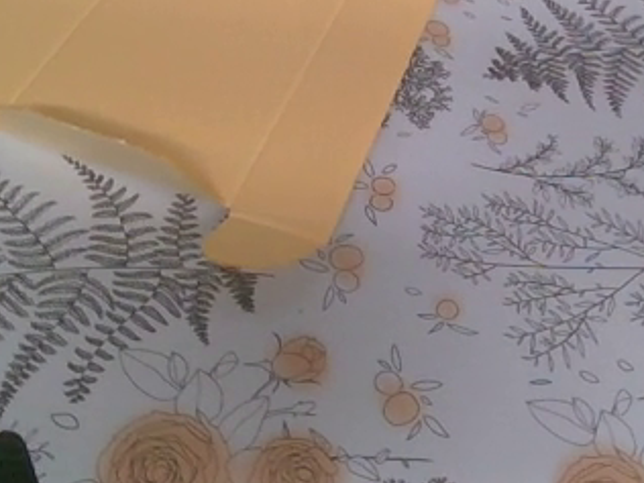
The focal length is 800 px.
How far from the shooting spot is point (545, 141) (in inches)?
13.47

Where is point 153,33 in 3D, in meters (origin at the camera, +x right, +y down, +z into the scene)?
(-0.074, -0.092, 0.352)

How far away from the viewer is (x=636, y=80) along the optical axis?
365mm

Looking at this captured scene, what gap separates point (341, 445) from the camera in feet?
0.89

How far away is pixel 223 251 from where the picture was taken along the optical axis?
28.0 cm

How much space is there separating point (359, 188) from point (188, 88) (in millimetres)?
84

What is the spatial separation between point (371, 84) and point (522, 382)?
13.8 cm

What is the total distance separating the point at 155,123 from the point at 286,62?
6.2 cm

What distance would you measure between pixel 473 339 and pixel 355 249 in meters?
0.06

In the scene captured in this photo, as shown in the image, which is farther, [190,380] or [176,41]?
[176,41]

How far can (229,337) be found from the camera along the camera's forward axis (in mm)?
288

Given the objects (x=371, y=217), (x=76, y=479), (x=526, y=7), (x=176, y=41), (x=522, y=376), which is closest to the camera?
(x=76, y=479)

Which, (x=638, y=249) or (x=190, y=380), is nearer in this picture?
(x=190, y=380)

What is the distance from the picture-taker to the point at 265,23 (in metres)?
0.36

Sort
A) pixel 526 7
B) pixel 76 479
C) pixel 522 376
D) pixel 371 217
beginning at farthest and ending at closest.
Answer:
pixel 526 7
pixel 371 217
pixel 522 376
pixel 76 479

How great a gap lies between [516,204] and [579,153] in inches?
1.70

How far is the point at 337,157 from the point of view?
12.43 inches

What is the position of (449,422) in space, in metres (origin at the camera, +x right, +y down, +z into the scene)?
(0.044, 0.062, 0.277)

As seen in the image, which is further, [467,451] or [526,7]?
[526,7]

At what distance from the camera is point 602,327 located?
299mm

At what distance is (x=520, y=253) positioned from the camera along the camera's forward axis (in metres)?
0.31

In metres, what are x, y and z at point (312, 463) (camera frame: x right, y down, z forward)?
(-0.002, 0.072, 0.268)

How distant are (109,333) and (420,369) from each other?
10.9 cm
